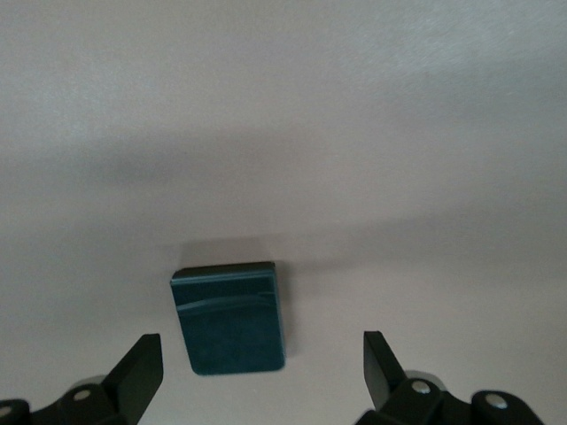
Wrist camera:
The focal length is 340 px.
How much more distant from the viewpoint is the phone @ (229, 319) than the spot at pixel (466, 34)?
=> 4 centimetres, approximately.
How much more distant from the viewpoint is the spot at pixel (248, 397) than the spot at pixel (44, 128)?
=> 7 centimetres, approximately.
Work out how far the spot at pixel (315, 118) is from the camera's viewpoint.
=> Approximately 21 centimetres.
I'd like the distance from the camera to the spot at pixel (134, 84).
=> Looks like 20 centimetres.
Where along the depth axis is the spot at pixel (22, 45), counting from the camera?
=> 20 centimetres or so.
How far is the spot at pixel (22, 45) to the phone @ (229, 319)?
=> Approximately 21 centimetres.
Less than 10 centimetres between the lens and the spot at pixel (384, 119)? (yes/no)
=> No
